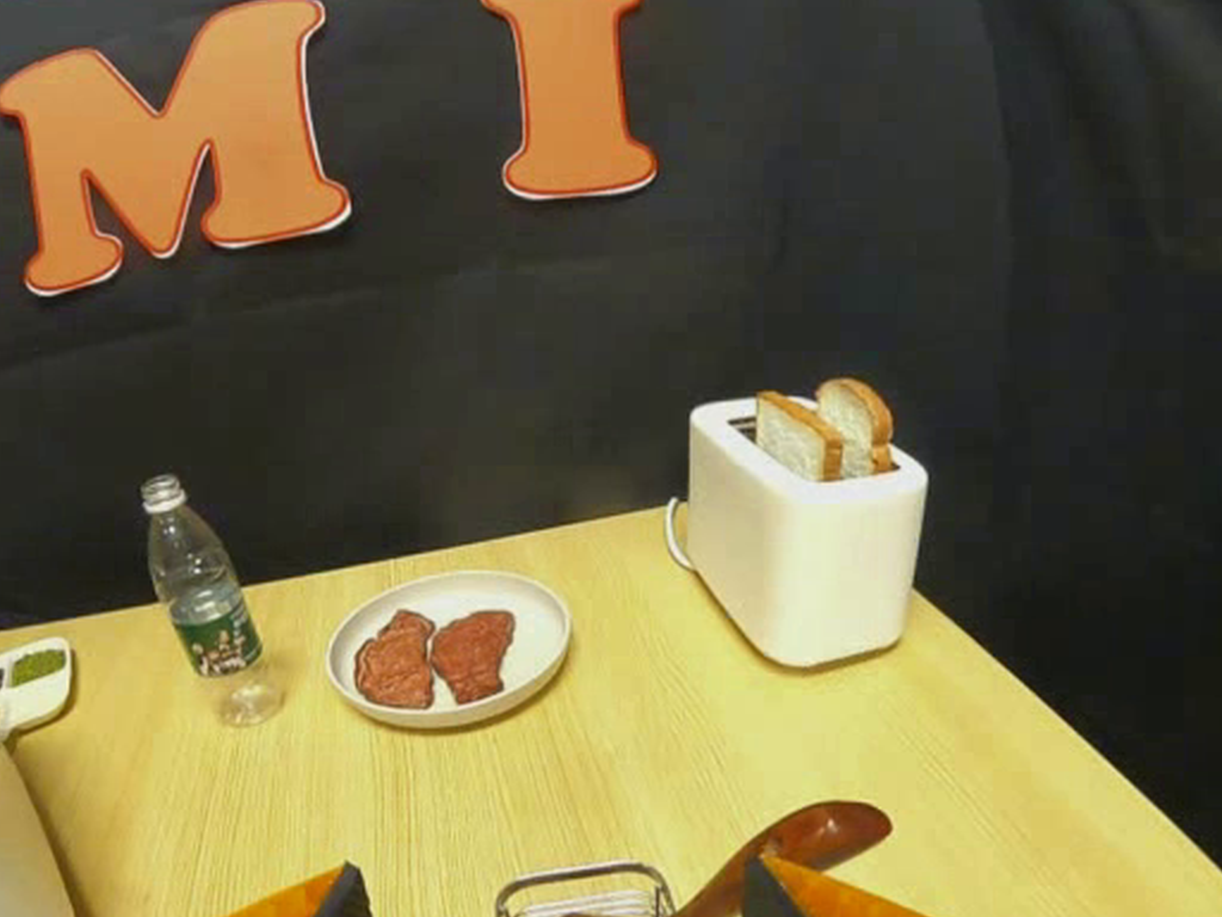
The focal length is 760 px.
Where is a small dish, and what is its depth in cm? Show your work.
Pixel: (466, 591)
Opposite edges: (331, 680), (570, 620)
Apparent span = sqrt((570 - 331)^2 + (680 - 620)^2) = 246 px
Physical span ≈ 20.1 cm
Depth = focal length * physical span / apparent span = 760 * 20.1 / 246 = 62.1 cm
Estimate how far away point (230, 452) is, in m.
0.759
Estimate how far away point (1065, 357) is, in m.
0.697
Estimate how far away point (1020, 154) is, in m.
0.658
